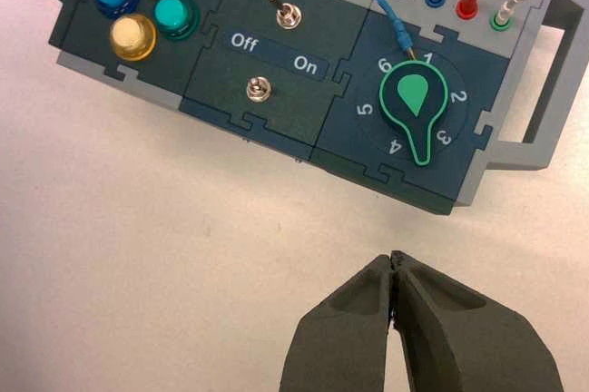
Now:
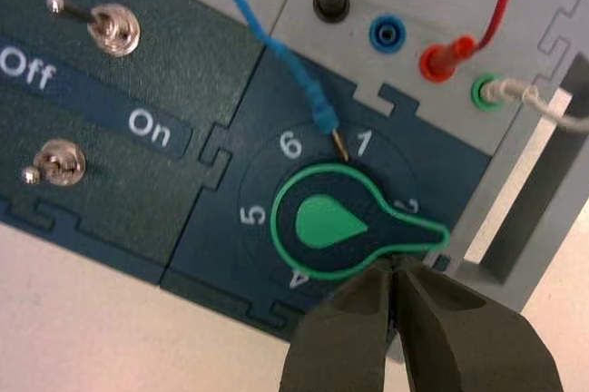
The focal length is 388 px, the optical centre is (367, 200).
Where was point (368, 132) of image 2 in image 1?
[430, 53]
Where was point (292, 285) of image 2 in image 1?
[391, 152]
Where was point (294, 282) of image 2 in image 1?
[392, 150]
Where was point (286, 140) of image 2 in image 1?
[382, 63]
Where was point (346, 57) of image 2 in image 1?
[413, 13]
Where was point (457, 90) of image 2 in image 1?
[481, 22]
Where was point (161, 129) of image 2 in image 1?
[312, 65]
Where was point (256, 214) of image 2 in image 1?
[366, 108]
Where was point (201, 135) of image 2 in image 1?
[334, 66]
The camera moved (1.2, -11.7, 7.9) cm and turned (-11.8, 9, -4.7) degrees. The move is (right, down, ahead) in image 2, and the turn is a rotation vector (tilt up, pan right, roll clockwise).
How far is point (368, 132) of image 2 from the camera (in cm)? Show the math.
In image 1: (430, 53)
Lens distortion: small
Without the rotation = (430, 53) rotated by (11.8, -9, 4.7) degrees = (388, -40)
Parallax in y = -40 - 132 = -172 px
Pixels from centre = -40 - 200 = -240 px
Depth = (focal length * move down - pixels from centre * move ahead) / parallax = (388 * (-11.7) - (-240) * 7.9) / (-172) = (-4539.6 - (-1896)) / (-172) = -2643.6 / (-172) = 15.4 cm
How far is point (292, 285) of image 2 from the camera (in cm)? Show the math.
In image 1: (391, 152)
Lens distortion: small
Without the rotation = (391, 152) rotated by (11.8, -9, 4.7) degrees = (337, 67)
Parallax in y = 67 - 285 = -218 px
Pixels from centre = 67 - 200 = -133 px
Depth = (focal length * move down - pixels from centre * move ahead) / parallax = (388 * (-11.7) - (-133) * 7.9) / (-218) = (-4539.6 - (-1050.7)) / (-218) = -3488.9 / (-218) = 16.0 cm
